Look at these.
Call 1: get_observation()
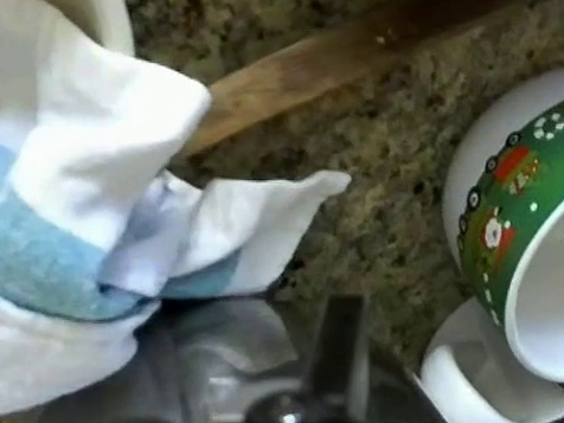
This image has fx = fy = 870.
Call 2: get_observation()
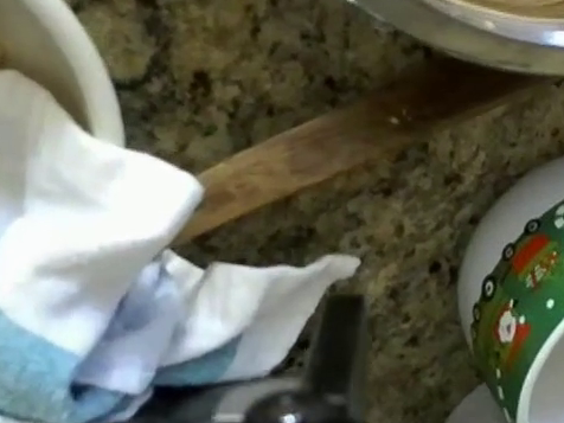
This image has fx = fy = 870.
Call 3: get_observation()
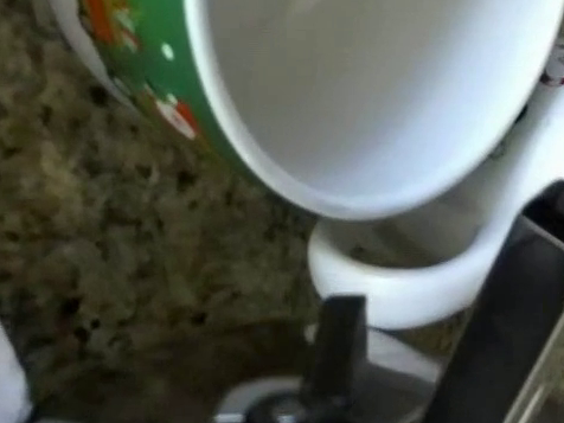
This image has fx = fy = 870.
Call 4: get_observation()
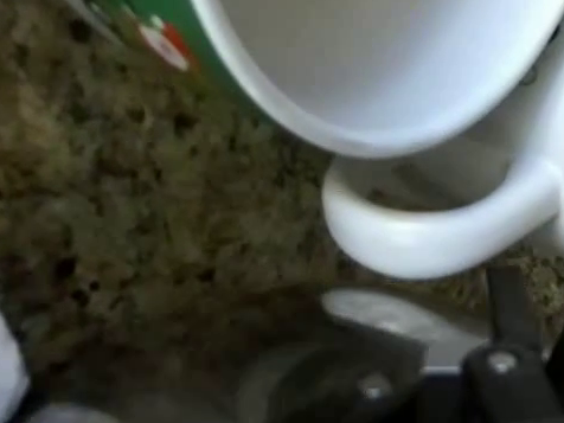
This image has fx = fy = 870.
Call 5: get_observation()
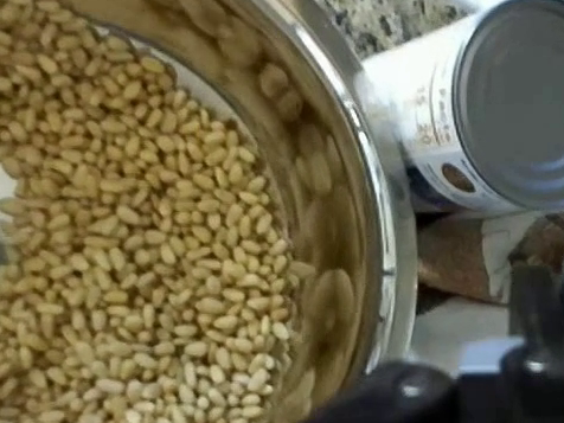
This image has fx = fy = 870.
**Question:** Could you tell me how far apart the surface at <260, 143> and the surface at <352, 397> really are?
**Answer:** 23.7cm

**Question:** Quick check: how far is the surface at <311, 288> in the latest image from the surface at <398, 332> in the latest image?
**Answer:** 4.5cm

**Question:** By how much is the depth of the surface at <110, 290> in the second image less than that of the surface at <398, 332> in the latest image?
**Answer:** 9.1cm

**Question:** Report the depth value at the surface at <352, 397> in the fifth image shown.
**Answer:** 11.6cm

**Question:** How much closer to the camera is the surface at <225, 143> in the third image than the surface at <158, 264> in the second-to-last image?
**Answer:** 9.0cm

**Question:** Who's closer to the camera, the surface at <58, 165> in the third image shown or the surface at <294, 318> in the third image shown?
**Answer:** the surface at <58, 165> in the third image shown

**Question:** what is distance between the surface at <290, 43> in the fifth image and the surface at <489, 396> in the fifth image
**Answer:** 20.2cm

